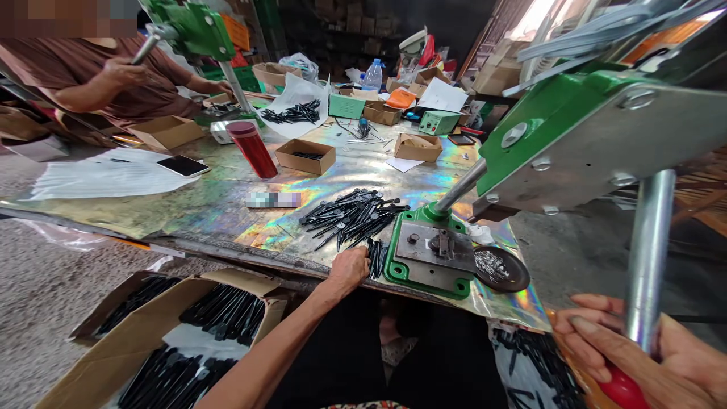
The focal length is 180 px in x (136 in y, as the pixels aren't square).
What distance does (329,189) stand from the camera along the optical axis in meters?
0.52

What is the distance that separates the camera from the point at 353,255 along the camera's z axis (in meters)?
0.30

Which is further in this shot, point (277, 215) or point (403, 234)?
point (277, 215)

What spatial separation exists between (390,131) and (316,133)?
1.095 ft

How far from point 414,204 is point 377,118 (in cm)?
64.3

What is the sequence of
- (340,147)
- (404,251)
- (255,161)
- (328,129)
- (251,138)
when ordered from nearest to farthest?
1. (404,251)
2. (251,138)
3. (255,161)
4. (340,147)
5. (328,129)

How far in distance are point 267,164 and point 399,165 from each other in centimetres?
42.8

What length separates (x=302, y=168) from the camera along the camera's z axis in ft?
1.84

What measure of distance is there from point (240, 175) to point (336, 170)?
0.949ft

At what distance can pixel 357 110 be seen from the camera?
2.770 ft

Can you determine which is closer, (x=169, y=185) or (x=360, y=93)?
(x=169, y=185)

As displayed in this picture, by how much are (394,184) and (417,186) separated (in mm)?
73

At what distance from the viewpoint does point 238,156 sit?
0.60 metres

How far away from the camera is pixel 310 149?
22.93 inches

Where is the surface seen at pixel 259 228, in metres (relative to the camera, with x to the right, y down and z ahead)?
(-0.228, 0.073, 0.414)

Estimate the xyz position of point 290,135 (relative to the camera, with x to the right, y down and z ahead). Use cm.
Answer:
(-27.6, -37.7, 72.9)

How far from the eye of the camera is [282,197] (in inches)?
18.99

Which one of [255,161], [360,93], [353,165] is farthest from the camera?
[360,93]

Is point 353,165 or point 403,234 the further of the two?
point 353,165

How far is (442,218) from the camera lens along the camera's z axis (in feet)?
1.42

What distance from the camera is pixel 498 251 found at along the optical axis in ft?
1.35

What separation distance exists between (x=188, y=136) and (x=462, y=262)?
96.6 centimetres

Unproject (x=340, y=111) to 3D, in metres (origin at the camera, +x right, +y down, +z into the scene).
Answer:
(-0.088, -0.595, 0.858)
